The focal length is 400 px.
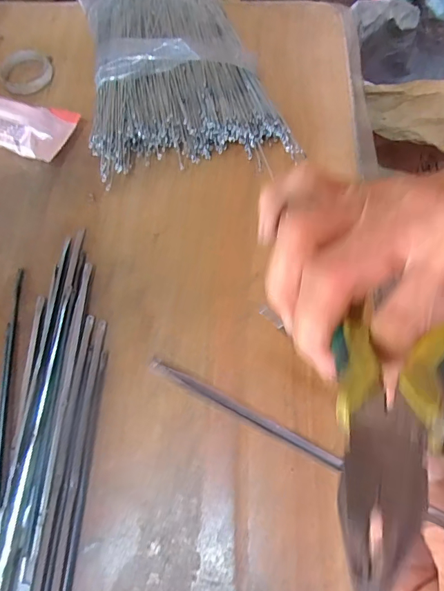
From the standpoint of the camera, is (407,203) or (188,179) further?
(188,179)

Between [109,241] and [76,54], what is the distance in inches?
8.23

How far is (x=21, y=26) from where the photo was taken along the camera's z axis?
381mm

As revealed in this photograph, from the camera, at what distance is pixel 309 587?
0.22 meters

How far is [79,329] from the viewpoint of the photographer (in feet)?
0.88

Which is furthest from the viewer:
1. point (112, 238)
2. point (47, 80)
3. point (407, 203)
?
point (47, 80)

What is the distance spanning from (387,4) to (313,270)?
1.959 ft

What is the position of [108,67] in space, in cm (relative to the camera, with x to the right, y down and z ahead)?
(-9.3, -18.8, 31.5)

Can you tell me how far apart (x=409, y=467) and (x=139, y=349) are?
18.0 cm

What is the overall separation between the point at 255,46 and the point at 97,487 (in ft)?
1.19

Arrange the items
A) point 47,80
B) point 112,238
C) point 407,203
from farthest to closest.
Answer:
point 47,80 → point 112,238 → point 407,203

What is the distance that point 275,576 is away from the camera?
0.22m

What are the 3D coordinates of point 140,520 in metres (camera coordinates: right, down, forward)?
(-0.042, 0.118, 0.230)

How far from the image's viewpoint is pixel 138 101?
30.8cm

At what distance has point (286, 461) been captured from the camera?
0.770 feet

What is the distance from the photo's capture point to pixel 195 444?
242 mm

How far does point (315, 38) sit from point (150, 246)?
0.839ft

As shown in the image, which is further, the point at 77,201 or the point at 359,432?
the point at 77,201

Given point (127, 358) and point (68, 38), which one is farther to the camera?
point (68, 38)

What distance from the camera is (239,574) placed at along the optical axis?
216 millimetres

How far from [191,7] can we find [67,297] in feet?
0.94

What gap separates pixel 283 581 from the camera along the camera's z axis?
0.21m

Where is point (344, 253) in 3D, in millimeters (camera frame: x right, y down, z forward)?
(48, -17, 150)
